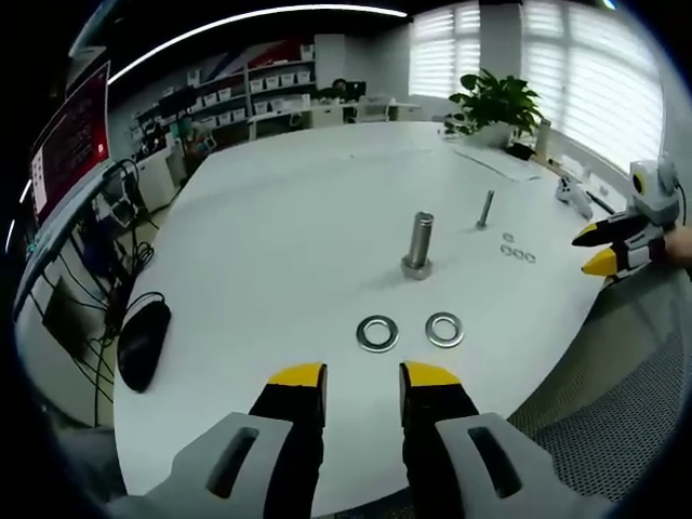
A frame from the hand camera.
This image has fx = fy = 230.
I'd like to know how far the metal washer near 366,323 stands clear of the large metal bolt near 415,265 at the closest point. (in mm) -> 53 millimetres
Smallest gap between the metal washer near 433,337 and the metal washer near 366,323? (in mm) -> 24 millimetres
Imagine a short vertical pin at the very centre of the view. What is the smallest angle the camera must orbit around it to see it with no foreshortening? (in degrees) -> 42 degrees
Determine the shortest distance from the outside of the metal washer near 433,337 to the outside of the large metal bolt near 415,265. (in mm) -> 42 millimetres
